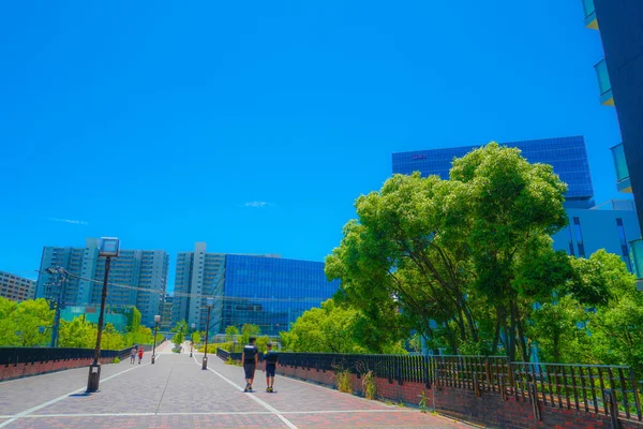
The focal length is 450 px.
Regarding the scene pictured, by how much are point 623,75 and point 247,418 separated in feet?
47.2

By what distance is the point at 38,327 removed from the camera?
55312mm

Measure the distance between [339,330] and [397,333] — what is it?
18856 mm

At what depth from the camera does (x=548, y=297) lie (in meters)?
11.2

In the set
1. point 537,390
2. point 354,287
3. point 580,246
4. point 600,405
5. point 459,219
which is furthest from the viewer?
point 580,246

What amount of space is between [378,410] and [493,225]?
18.8ft

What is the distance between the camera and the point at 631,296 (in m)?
19.6

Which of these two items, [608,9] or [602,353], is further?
[602,353]

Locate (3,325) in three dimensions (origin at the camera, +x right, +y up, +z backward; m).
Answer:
(-36.35, -12.69, -51.56)

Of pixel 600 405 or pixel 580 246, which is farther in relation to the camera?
pixel 580 246

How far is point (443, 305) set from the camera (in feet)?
58.9

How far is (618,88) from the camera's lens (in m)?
13.9

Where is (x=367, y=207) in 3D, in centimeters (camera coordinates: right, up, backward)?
(162, 25, -1608)

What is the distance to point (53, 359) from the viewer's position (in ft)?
85.5

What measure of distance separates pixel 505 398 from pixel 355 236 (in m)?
9.33

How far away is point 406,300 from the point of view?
61.4 feet

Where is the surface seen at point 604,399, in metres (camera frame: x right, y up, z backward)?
(4.38, -2.85, -6.96)

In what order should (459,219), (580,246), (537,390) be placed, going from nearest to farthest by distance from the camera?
(537,390) → (459,219) → (580,246)

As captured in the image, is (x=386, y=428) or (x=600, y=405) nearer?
(x=600, y=405)

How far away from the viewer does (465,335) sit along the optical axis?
17000mm

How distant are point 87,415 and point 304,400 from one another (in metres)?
6.24

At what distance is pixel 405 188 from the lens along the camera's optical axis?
15578 millimetres

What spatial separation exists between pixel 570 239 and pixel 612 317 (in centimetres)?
4976
